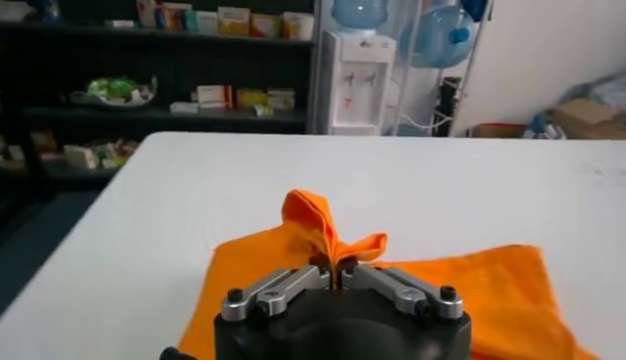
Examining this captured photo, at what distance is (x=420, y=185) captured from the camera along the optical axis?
1.729 feet

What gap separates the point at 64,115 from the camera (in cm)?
149.3

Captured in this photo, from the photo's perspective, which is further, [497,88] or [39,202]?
[497,88]

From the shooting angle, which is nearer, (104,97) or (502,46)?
(104,97)

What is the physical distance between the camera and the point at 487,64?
1.957m

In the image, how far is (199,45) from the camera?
5.474ft

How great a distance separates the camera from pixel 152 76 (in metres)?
1.722

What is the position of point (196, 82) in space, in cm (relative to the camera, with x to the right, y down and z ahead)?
(-64.2, -56.1, 176.3)

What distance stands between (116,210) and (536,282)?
0.505 m

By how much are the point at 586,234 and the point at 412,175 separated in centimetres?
25.2

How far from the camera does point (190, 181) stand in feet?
1.610

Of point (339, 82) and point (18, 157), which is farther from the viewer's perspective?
point (18, 157)

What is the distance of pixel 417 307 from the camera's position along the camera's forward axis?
0.519 feet

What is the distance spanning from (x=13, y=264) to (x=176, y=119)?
0.900m

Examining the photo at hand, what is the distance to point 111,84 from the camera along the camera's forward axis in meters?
1.535

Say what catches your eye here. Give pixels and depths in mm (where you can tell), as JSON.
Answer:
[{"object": "cloth", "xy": [323, 235]}, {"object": "shirt", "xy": [469, 292], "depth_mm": 318}]

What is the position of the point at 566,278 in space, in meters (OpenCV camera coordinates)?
(0.296, 0.108, 0.372)

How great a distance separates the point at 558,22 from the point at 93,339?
2522 millimetres
